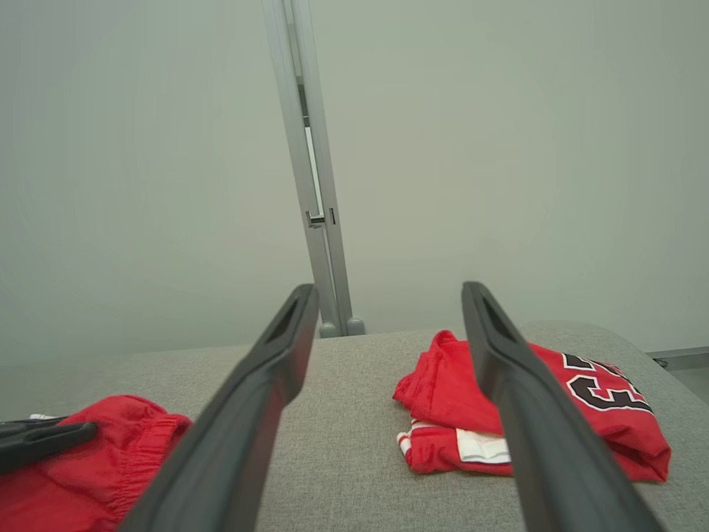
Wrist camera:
[request] Let me know the depth of the surface at x=294, y=199.
[reply] 67.3 cm
[request] I'd like to know the distance between the surface at x=169, y=213 and the surface at x=438, y=218.
[reply] 50.9 cm
[request] For this photo, is the surface at x=295, y=43 or the surface at x=169, y=213 closer to the camera?
[reply] The surface at x=295, y=43
[request] Camera distance of the surface at x=642, y=437?
[reply] 25.2 cm
[request] What's the distance from my viewpoint to the surface at x=399, y=482?
[reply] 27.7 cm
